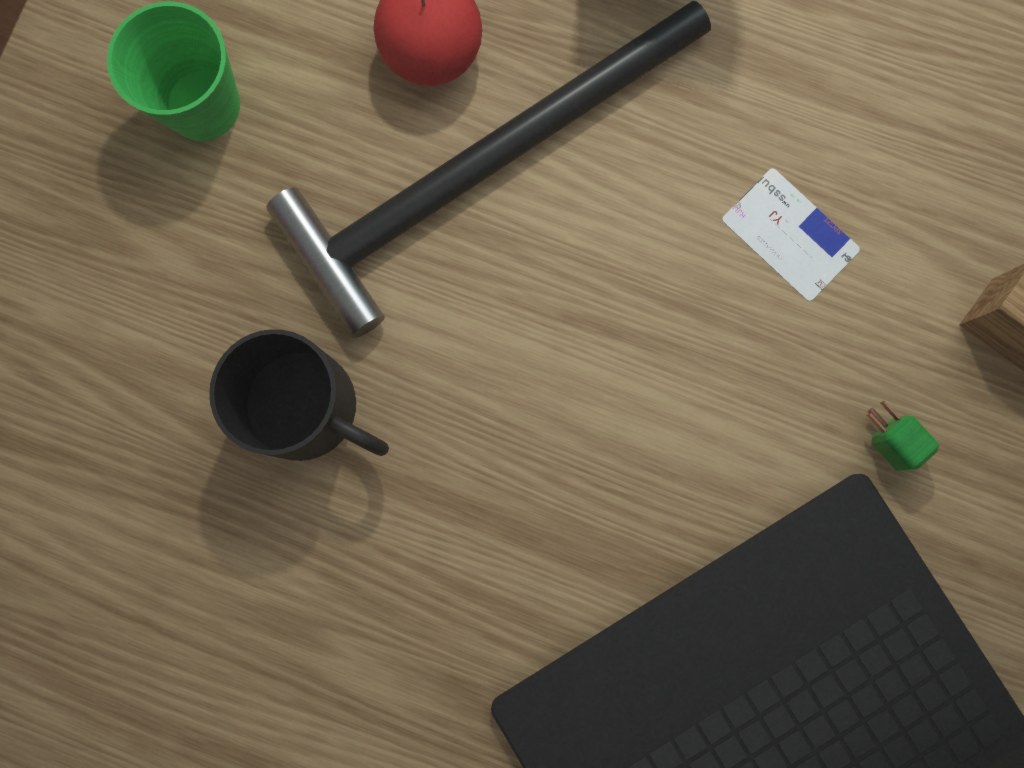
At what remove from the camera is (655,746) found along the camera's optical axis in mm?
665

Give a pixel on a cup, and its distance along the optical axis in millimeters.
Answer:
[175, 69], 718 millimeters

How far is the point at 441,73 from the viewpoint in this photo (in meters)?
0.689

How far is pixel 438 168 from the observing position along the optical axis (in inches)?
27.70

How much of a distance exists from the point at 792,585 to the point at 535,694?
18.6 cm

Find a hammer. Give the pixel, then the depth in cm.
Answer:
(465,170), 69.9 cm

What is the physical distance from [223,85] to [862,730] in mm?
597

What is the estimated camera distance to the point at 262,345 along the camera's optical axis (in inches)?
25.79

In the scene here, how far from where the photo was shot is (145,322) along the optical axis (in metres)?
0.712

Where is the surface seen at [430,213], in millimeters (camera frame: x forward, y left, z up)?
(706, 57, 119)

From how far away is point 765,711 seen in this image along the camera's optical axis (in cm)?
66.7

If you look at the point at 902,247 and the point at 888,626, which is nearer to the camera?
the point at 888,626

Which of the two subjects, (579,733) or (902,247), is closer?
(579,733)

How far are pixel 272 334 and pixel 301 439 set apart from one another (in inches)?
3.82

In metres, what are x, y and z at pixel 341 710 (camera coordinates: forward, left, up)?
(0.680, 0.115, -0.220)

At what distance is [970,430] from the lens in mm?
701

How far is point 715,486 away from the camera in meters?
0.697

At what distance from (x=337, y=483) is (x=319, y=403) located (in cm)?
5.7

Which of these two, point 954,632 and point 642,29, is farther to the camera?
point 642,29
